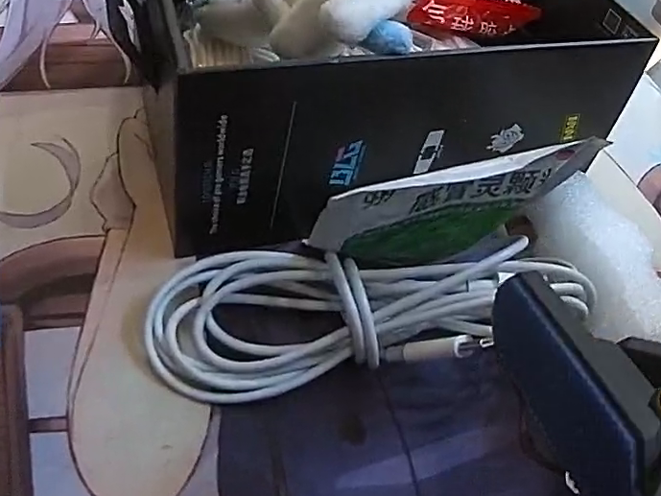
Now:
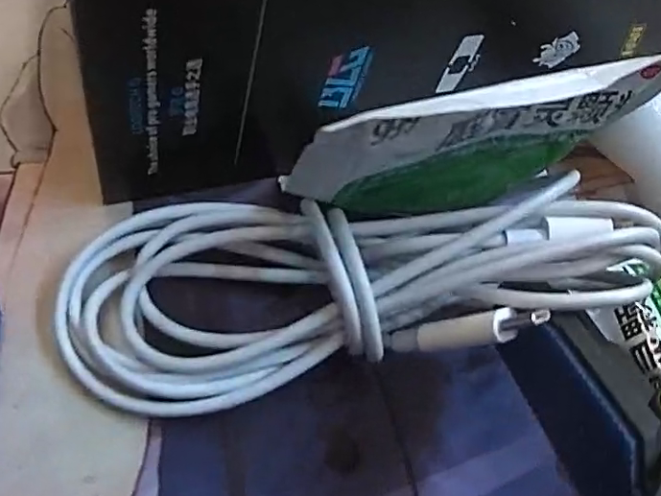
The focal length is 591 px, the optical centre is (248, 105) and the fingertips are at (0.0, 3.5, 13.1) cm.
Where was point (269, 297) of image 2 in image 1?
[299, 320]
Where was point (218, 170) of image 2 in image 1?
[256, 232]
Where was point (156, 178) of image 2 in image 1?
[214, 238]
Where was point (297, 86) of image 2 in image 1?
[314, 170]
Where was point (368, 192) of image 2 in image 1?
[365, 245]
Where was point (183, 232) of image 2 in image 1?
[239, 272]
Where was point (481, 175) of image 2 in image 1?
[446, 234]
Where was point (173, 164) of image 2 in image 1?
[226, 227]
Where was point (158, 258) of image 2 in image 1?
[221, 290]
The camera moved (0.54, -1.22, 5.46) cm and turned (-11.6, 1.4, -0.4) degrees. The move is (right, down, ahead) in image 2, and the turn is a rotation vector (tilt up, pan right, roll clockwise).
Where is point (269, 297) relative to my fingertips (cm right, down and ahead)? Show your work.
Match in image 1: (299, 320)
Lens distortion: small
Without the rotation = (299, 320) rotated by (11.6, -1.4, 0.4) degrees = (281, 192)
Parallax in y = 192 - 297 = -105 px
Pixels from centre = 192 - 105 = 87 px
Depth = (focal length × move down - pixels from centre × move ahead) / parallax = (591 × (-1.22) - 87 × 5.46) / (-105) = (-721.02 - 475.02) / (-105) = -1196.04 / (-105) = 11.4 cm
Right of the camera = (x - centre x) × depth / focal length = (269 - 248) × 11.4 / 591 = 0.4 cm
Down from the camera = (y - centre y) × depth / focal length = (297 - 105) × 11.4 / 591 = 3.7 cm
From the fingertips = (right, down, depth) - fingertips = (0.4, 3.7, 11.4) - (0.0, 3.5, 13.1) = (0.4, 0.2, -1.7) cm
If I closed now, would that point be between the fingertips? yes
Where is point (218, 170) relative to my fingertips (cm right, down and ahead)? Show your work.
Match in image 1: (256, 232)
Lens distortion: small
Without the rotation = (256, 232) rotated by (11.6, -1.4, 0.4) degrees = (241, 110)
Parallax in y = 110 - 170 = -60 px
Pixels from centre = 110 - 105 = 5 px
Depth = (focal length × move down - pixels from centre × move ahead) / parallax = (591 × (-1.22) - 5 × 5.46) / (-60) = (-721.02 - 27.3) / (-60) = -748.32 / (-60) = 12.5 cm
Right of the camera = (x - centre x) × depth / focal length = (218 - 248) × 12.5 / 591 = -0.6 cm
Down from the camera = (y - centre y) × depth / focal length = (170 - 105) × 12.5 / 591 = 1.4 cm
From the fingertips = (right, down, depth) - fingertips = (-0.6, 1.4, 12.5) - (0.0, 3.5, 13.1) = (-0.6, -2.1, -0.6) cm
If I closed now, would that point be between the fingertips? no
